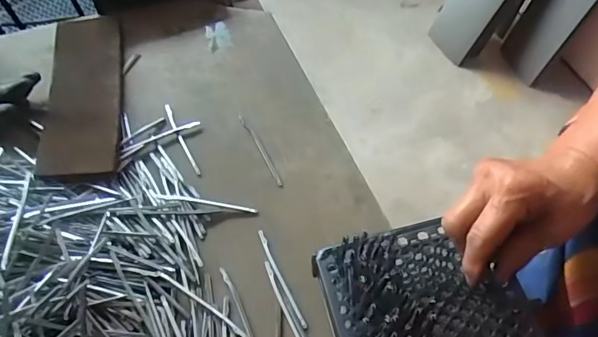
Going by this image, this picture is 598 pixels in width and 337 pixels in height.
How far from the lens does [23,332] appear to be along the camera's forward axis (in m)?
0.41

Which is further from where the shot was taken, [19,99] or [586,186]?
[19,99]

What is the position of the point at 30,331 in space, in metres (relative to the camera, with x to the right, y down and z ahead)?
(-0.235, 0.142, 0.418)

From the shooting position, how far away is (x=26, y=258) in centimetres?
45.8

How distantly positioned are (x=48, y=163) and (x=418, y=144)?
848mm

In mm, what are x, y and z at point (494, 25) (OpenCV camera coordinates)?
(485, -354, 1197)

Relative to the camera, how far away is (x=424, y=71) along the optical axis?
127.5 centimetres

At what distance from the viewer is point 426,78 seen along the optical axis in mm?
1260

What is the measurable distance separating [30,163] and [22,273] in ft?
0.42

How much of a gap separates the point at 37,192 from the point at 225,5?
0.34 metres

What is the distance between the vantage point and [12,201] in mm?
488

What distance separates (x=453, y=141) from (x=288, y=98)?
697 millimetres

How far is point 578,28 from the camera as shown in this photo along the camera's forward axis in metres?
1.09

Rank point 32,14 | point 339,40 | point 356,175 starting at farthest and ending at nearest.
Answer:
point 339,40
point 32,14
point 356,175

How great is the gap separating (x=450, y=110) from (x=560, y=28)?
300mm

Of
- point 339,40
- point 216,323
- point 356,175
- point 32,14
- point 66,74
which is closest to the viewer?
point 216,323

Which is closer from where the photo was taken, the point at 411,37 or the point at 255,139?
the point at 255,139

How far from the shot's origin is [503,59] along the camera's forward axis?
4.146 ft

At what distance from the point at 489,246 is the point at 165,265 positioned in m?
0.30

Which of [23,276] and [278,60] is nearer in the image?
[23,276]

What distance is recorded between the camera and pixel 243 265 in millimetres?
474

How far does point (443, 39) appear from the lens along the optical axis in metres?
1.35

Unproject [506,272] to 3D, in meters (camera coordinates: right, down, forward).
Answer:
(0.155, 0.078, 0.360)
